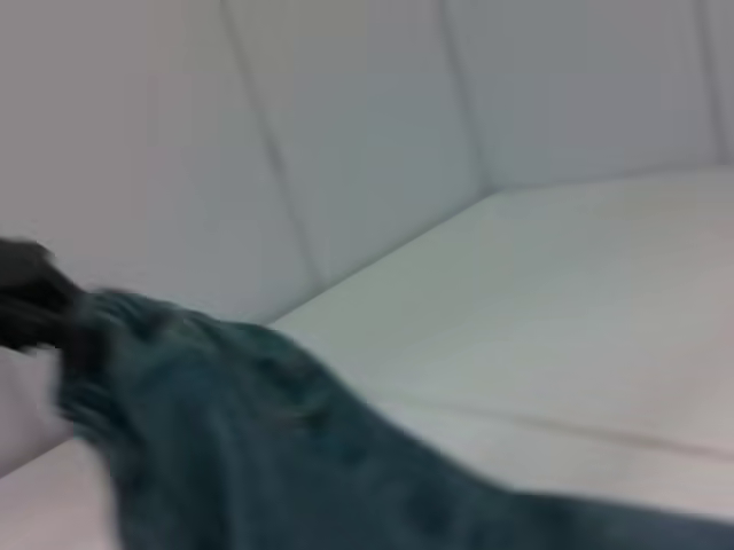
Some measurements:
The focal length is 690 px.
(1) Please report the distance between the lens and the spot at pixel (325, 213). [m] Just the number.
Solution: 1.009
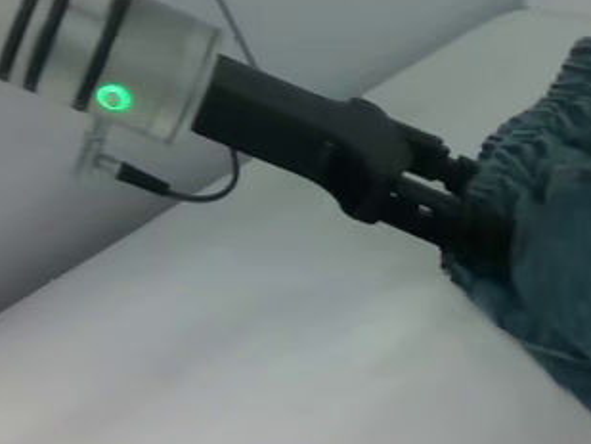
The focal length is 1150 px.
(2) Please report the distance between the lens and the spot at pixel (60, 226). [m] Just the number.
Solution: 0.850
